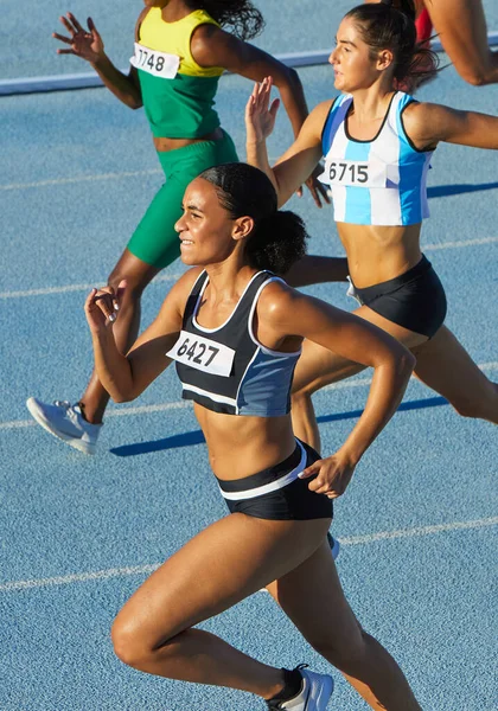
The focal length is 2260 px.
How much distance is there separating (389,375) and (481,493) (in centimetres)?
378

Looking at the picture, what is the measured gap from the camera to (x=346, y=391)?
40.7 ft

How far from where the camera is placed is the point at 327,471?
6.53 meters

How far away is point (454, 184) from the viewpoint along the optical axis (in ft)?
58.4

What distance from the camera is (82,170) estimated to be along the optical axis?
62.3ft

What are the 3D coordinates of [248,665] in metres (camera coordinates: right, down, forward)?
(0.00, 0.93, 6.80)

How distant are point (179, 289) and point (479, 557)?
2.70 m

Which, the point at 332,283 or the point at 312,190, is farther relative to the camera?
the point at 332,283

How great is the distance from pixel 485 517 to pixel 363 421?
11.2 feet

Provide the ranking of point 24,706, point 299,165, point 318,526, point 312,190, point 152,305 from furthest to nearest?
point 152,305 > point 312,190 > point 299,165 > point 24,706 > point 318,526

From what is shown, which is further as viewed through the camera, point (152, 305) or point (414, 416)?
point (152, 305)

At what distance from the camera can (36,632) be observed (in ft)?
28.9

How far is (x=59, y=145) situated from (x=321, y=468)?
45.5ft

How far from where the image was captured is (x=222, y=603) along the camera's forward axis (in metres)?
6.56

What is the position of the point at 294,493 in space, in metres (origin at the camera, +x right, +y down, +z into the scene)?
(0.14, 0.41, 6.72)

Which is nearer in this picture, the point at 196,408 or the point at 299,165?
the point at 196,408

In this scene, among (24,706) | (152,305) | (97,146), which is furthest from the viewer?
(97,146)

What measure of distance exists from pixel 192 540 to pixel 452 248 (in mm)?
9212

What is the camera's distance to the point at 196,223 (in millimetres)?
6867

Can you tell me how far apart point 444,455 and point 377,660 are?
4.02 meters

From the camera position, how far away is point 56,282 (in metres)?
15.2

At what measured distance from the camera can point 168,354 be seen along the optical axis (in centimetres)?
705

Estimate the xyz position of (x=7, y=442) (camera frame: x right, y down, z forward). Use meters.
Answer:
(-1.24, 0.45, 11.66)
